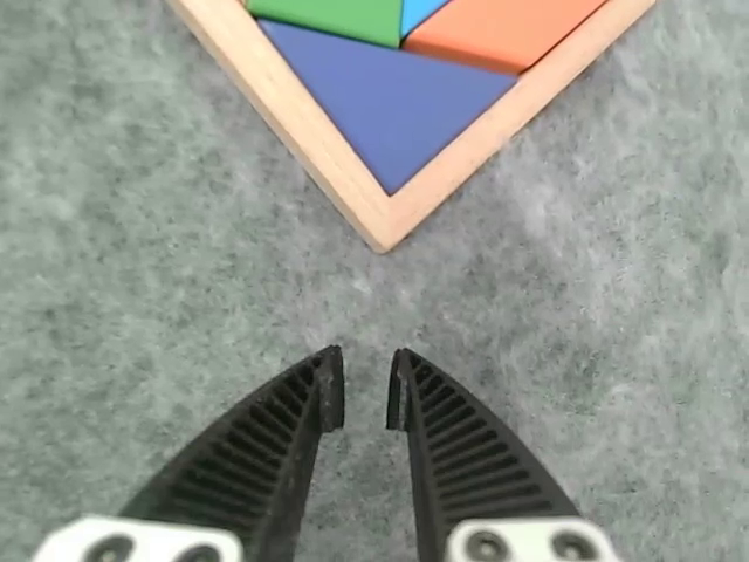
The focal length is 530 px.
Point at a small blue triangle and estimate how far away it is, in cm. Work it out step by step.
Position in the image: (399, 104)
Endpoints: (361, 159), (387, 49)
Apparent size = √((387 - 361)² + (159 - 49)²) = 113 px
True size ≈ 2.7 cm
Depth = focal length × true size / apparent size = 530 × 2.7 / 113 = 12.7 cm
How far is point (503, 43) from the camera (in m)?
0.133
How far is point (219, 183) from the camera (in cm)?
12.4
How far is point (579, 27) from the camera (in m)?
0.148
